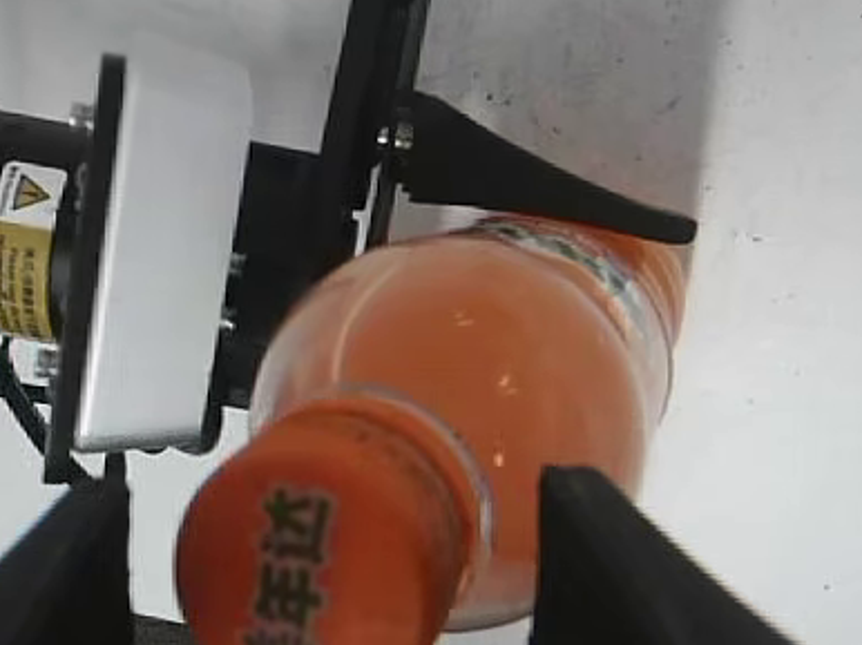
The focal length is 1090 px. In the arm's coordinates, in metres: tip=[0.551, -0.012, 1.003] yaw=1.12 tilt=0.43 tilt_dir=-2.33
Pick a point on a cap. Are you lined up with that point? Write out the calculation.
Cap: pixel (324, 583)
Where the gripper would land: (335, 549)
Offset right in the picture ≈ 0.003 m
Offset up in the picture ≈ 0.003 m
Picture right, in the arm's axes = (cos(yaw), sin(yaw)) = (cos(1.12), sin(1.12)) = (0.436, 0.900)
Picture up, in the arm's axes = (-sin(yaw), cos(yaw)) = (-0.900, 0.436)
Move = offset right × picture right + offset up × picture up = 0.003 × (0.436, 0.900) + 0.003 × (-0.900, 0.436) = (-0.001, 0.004) m
Target = tip + move = (0.551, -0.012) + (-0.001, 0.004) = (0.550, -0.008) m
Distance to move = √((-0.001)² + 0.004²) = 0.004 m
Lined up (within 0.02 m)? 0.004 < 0.02, so yes
